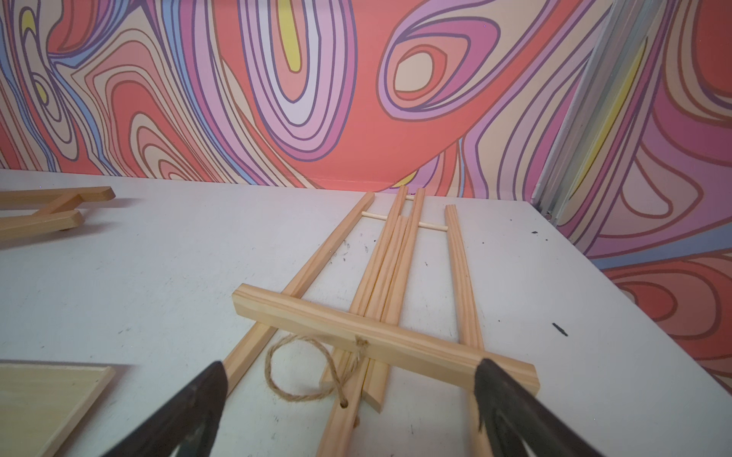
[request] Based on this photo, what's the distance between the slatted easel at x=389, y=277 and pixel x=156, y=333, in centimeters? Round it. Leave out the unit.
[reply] 22
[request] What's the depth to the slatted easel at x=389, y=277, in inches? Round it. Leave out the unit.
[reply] 11
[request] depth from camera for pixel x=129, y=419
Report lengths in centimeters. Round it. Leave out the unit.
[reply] 17
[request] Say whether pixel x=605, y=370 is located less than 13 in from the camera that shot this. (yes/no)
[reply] yes
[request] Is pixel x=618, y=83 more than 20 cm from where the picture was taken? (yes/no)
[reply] yes
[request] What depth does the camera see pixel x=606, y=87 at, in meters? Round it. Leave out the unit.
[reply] 0.36
